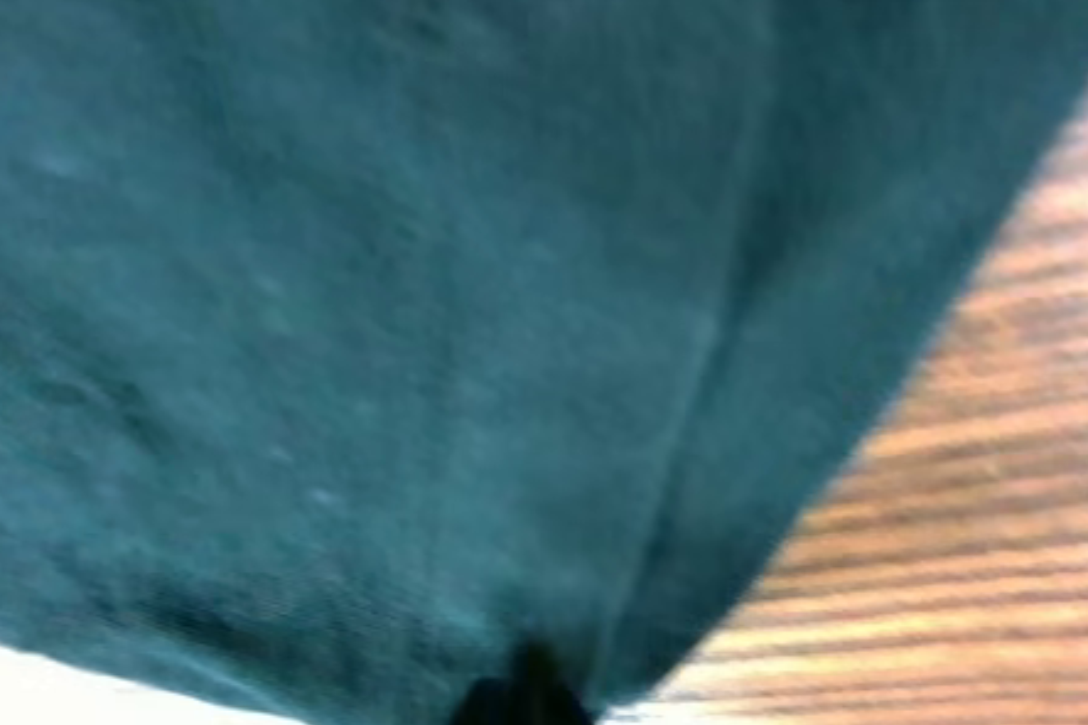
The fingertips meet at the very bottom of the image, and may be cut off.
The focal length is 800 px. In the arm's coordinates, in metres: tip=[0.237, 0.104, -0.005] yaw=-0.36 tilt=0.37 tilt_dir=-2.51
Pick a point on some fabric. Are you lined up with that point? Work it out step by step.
Fabric: at (340, 318)
Spot straight below the gripper: (533, 655)
Error right in the image ~ -0.017 m
Error up in the image ~ 0.049 m
Image right, in the arm's axes = (cos(yaw), sin(yaw)) = (cos(-0.36), sin(-0.36)) = (0.936, -0.352)
Image up, in the arm's axes = (-sin(yaw), cos(yaw)) = (0.352, 0.936)
Move = error right * image right + error up * image up = -0.017 * (0.936, -0.352) + 0.049 * (0.352, 0.936) = (0.001, 0.052) m
Target = tip + move = (0.237, 0.104) + (0.001, 0.052) = (0.238, 0.156) m
Distance to move = sqrt(0.001**2 + 0.052**2) = 0.052 m
Lined up (within 0.02 m)? 0.052 >= 0.02, so no
